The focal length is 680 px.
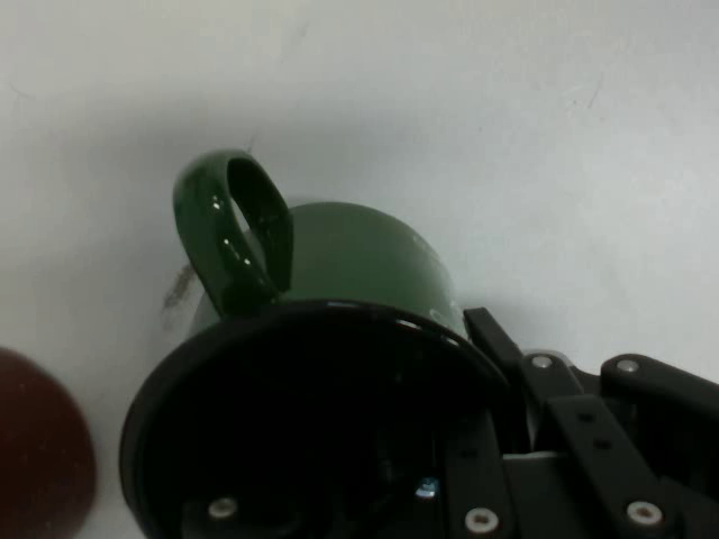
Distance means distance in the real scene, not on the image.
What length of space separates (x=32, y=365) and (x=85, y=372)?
0.018 metres

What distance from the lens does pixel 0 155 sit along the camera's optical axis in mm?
239

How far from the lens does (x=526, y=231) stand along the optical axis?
23.7 cm

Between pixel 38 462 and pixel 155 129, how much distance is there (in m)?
0.113

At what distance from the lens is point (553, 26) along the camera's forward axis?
22.9 cm

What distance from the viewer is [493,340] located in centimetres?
16.9

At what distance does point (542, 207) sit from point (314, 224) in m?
0.094

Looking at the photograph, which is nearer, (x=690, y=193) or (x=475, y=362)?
(x=475, y=362)

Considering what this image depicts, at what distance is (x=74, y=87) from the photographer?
0.235 meters

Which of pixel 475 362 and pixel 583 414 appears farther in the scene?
pixel 475 362

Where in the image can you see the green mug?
(360, 252)

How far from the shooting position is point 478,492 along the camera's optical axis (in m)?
0.102

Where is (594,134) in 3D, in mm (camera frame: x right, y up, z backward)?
(80, 46, -232)

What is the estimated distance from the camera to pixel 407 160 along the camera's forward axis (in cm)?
23.6

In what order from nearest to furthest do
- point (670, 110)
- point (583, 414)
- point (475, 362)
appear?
point (583, 414), point (475, 362), point (670, 110)

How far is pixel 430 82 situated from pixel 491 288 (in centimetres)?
7.4

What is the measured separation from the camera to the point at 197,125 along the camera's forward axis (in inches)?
9.30

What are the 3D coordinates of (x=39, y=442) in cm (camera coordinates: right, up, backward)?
(-9.8, -5.3, -21.0)
